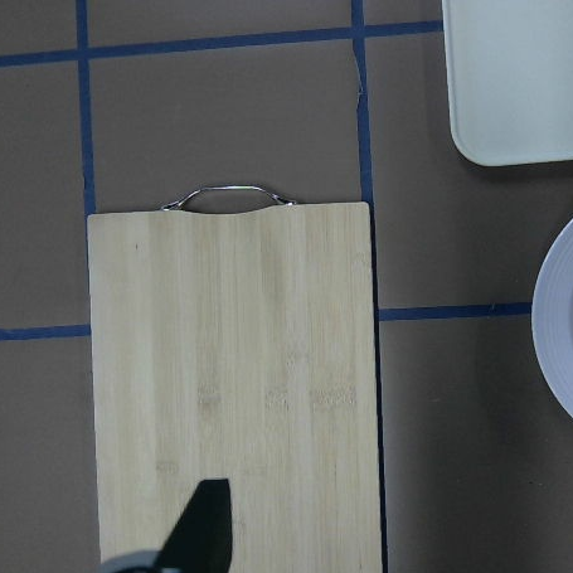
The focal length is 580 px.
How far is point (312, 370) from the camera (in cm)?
49.7
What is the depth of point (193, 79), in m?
0.504
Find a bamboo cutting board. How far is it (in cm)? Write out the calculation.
Location: (233, 320)
Edges: (95, 410), (376, 401)
Apparent span = √((376 - 95)² + (410 - 401)²) = 281 px
True span ≈ 24.7 cm
Distance from the camera = focal length · true span / apparent span = 580 · 24.7 / 281 = 51.0 cm
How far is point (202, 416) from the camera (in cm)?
50.5
